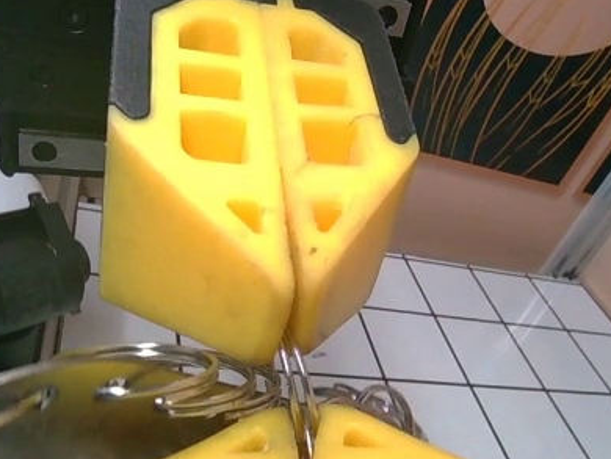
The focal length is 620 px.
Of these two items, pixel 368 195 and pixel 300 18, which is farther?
pixel 300 18

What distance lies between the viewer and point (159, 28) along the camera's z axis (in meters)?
0.10

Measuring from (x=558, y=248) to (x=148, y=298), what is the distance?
952 mm

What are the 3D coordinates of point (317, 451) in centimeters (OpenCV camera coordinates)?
(0.1, 2.7, 7.6)

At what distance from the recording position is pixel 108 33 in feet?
0.43

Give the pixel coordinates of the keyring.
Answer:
(300, 389)

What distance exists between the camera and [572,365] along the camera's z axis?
2.406 feet

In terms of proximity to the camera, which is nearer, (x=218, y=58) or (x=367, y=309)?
(x=218, y=58)

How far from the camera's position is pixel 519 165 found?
2.772ft

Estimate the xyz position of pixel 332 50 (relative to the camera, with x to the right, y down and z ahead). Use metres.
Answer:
(0.005, -0.033, 0.115)

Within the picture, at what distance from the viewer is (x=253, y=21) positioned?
0.362 ft

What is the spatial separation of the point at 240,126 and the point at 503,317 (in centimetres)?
72.5

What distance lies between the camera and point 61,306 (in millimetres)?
388

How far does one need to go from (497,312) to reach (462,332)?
0.08 meters

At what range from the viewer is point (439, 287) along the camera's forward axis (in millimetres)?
765

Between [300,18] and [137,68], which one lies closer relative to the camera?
[137,68]

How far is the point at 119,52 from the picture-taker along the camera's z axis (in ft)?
0.31

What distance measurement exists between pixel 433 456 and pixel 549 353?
0.73 m
